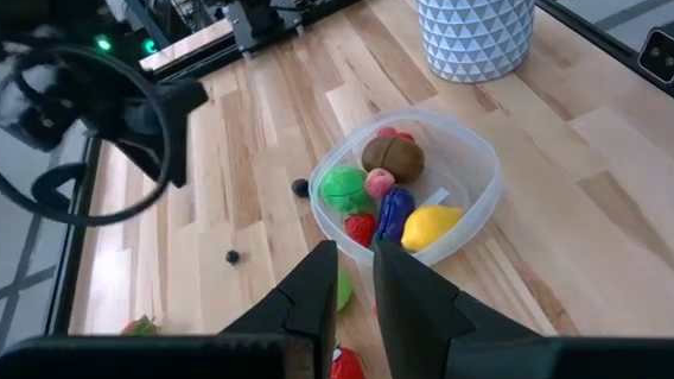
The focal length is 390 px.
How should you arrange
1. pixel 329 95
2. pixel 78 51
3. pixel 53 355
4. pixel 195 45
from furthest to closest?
pixel 195 45, pixel 329 95, pixel 78 51, pixel 53 355

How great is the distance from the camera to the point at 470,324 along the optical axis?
0.062 m

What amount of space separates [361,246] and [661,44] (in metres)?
0.349

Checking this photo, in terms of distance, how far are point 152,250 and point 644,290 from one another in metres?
0.514

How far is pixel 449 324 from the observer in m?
0.062

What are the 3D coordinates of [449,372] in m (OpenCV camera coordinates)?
(0.017, 0.028, 0.059)

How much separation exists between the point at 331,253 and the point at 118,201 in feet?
1.891

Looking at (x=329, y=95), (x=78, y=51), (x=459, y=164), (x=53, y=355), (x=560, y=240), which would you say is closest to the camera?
(x=53, y=355)

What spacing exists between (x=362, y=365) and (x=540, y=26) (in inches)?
18.65

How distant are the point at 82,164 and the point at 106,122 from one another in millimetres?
409

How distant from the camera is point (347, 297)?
1.189 ft

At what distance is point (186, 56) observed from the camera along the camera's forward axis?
731 mm

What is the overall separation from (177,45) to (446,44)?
1.936 feet

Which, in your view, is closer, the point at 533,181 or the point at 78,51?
the point at 78,51

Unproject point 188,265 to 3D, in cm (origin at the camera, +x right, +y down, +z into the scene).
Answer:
(-18.0, 9.2, 45.6)

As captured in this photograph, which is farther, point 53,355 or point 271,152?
point 271,152

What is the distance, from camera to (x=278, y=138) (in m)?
0.541

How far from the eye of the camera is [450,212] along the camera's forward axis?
1.116 ft

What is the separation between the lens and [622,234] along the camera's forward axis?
13.00 inches

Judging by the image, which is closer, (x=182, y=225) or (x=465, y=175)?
(x=465, y=175)

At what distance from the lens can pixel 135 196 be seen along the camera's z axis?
563 mm

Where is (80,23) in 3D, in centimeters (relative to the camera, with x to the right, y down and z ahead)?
(-16.8, -10.9, 24.6)

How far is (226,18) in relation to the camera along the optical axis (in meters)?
0.797
